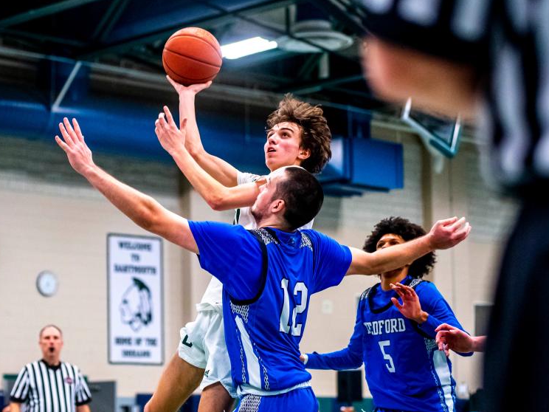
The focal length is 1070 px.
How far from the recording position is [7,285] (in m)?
15.9

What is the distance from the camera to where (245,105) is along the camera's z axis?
18.9 metres

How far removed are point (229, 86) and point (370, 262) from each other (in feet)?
44.7

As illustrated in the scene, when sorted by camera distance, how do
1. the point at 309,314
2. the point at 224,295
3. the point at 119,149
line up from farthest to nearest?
the point at 309,314 → the point at 119,149 → the point at 224,295

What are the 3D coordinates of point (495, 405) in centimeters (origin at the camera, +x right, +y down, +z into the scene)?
(34, 30, 163)

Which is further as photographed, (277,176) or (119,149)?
(119,149)

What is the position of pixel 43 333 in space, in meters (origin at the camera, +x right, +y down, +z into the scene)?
(-2.55, 1.41, 11.81)

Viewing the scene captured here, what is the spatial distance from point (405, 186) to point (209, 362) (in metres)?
15.6

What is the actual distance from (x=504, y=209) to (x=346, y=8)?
8.08 meters

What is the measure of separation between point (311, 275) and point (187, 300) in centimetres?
1266

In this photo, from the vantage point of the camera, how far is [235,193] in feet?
17.7

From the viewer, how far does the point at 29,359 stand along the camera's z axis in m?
15.9

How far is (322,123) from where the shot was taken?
6.17m

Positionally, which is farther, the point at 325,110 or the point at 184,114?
the point at 325,110

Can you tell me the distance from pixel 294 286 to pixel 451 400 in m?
1.88

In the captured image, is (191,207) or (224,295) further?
(191,207)

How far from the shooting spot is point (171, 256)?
17948 millimetres

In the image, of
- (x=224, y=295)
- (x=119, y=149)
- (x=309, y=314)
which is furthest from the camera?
(x=309, y=314)

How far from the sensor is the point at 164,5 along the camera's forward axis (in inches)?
614

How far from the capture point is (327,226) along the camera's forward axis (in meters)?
19.6

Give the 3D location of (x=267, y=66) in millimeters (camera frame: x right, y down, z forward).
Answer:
(-124, -2476, 18901)

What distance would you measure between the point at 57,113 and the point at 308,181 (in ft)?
35.6

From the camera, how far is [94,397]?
1486 cm
